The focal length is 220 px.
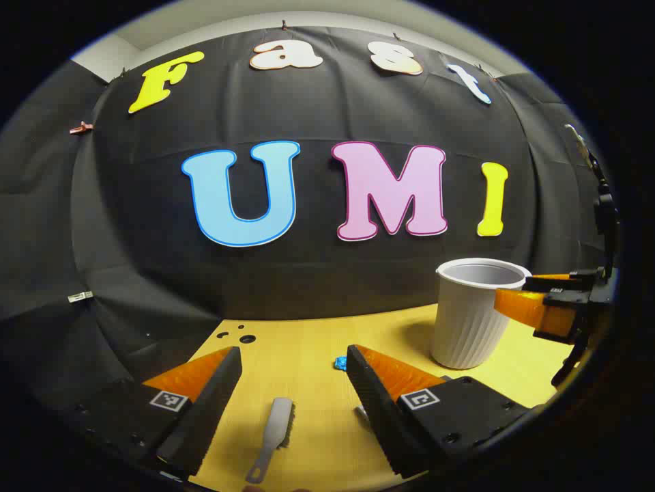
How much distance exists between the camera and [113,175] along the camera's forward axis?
43.7 cm

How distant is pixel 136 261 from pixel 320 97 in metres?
0.858

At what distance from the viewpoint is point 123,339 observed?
432mm

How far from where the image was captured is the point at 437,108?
0.561 metres

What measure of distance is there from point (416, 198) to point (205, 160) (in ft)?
2.082

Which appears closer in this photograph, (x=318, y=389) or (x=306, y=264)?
(x=318, y=389)

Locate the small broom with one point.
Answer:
(274, 437)

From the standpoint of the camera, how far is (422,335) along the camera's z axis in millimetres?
594

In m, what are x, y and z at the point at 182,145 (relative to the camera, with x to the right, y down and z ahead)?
(-0.409, -0.346, 0.472)

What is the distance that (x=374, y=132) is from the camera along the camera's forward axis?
56.0 cm

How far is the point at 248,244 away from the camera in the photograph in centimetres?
59.3

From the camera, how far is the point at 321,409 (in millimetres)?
327

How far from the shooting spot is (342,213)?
0.618 meters

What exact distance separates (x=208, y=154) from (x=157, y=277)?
49.1 centimetres

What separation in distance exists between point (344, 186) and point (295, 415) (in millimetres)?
647

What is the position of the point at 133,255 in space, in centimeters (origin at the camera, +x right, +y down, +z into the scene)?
(-65.9, 3.3, 53.0)

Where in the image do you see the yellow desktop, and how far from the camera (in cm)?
[306, 342], 60.1 cm

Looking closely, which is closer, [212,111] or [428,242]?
[212,111]

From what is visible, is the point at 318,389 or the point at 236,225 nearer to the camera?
the point at 318,389
